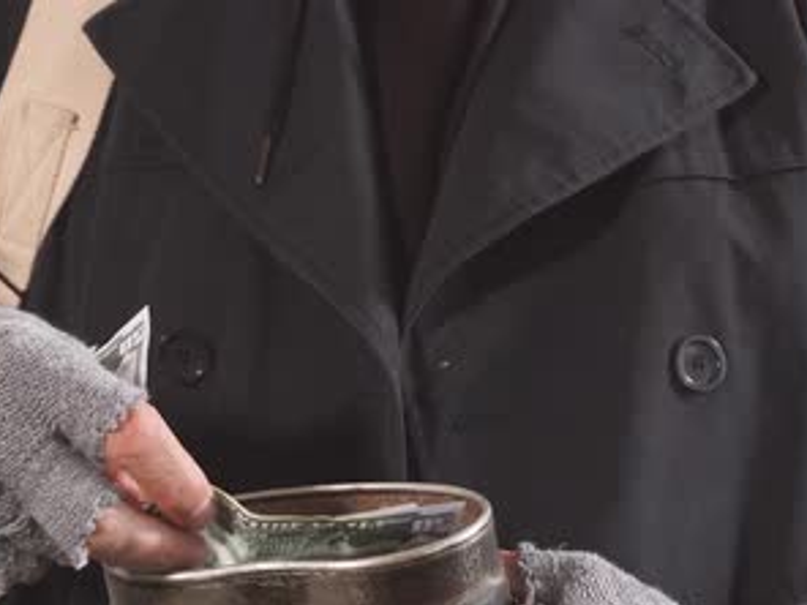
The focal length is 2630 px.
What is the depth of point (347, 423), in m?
1.298
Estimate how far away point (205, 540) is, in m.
1.144
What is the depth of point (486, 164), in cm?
129.3
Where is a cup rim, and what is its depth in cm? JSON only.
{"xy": [328, 562], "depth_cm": 106.2}
